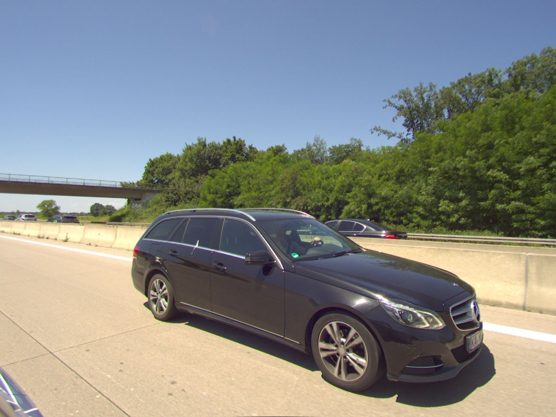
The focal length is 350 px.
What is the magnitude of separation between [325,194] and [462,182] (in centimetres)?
1264

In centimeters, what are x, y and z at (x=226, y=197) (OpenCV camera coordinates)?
(-715, -154, 4829)

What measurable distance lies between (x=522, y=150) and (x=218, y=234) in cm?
2628

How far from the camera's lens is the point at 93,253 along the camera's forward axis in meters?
12.8

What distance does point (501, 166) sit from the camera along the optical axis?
2454cm

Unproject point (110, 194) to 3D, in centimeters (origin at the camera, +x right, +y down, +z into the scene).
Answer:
(-3003, -242, 6220)

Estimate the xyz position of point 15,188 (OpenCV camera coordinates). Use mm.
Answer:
(-41039, -3037, 54224)

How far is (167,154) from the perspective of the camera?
7878 centimetres

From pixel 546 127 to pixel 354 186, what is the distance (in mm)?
15621

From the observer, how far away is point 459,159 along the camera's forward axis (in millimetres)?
25077

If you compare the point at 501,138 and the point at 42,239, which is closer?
the point at 42,239

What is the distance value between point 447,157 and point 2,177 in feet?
196

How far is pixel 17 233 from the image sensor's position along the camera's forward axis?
24.2 meters

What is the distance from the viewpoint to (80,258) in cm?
1110

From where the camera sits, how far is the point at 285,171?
44.2 m

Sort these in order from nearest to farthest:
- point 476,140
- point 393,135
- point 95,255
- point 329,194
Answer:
point 95,255, point 476,140, point 329,194, point 393,135

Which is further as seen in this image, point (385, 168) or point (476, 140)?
point (385, 168)

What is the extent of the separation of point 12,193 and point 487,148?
63696mm

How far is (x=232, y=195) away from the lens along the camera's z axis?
162 feet

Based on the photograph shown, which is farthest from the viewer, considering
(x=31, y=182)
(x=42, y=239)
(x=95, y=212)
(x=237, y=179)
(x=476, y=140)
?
(x=31, y=182)

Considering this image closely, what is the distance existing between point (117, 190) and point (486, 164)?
185ft

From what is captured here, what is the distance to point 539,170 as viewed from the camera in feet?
73.7
